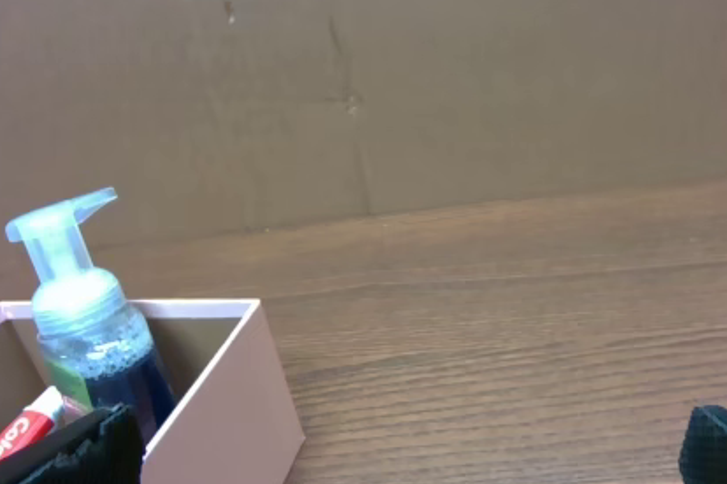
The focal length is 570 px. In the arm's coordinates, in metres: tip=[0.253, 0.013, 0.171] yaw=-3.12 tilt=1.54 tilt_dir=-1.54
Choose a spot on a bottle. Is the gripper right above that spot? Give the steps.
Bottle: at (95, 337)
Spot straight below the gripper: below the image
Offset right in the image ≈ -0.168 m
Offset up in the image ≈ 0.157 m
Image right, in the arm's axes = (cos(yaw), sin(yaw)) = (cos(-3.12), sin(-3.12)) = (-1.000, -0.022)
Image up, in the arm's axes = (-sin(yaw), cos(yaw)) = (0.022, -1.000)
Move = offset right × image right + offset up × image up = -0.168 × (-1.000, -0.022) + 0.157 × (0.022, -1.000) = (0.171, -0.153) m
Goal = tip + move = (0.253, 0.013) + (0.171, -0.153) = (0.424, -0.140) m
Length of the move = √(0.171² + (-0.153)²) = 0.229 m
Lined up (within 0.02 m)? 0.229 ≥ 0.02, so no
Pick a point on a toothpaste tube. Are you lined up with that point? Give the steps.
Toothpaste tube: at (41, 416)
Spot straight below the gripper: below the image
Offset right in the image ≈ -0.240 m
Offset up in the image ≈ 0.178 m
Image right, in the arm's axes = (cos(yaw), sin(yaw)) = (cos(-3.12), sin(-3.12)) = (-1.000, -0.022)
Image up, in the arm's axes = (-sin(yaw), cos(yaw)) = (0.022, -1.000)
Move = offset right × image right + offset up × image up = -0.240 × (-1.000, -0.022) + 0.178 × (0.022, -1.000) = (0.244, -0.173) m
Goal = tip + move = (0.253, 0.013) + (0.244, -0.173) = (0.497, -0.160) m
Length of the move = √(0.244² + (-0.173)²) = 0.299 m
Lined up (within 0.02 m)? 0.299 ≥ 0.02, so no
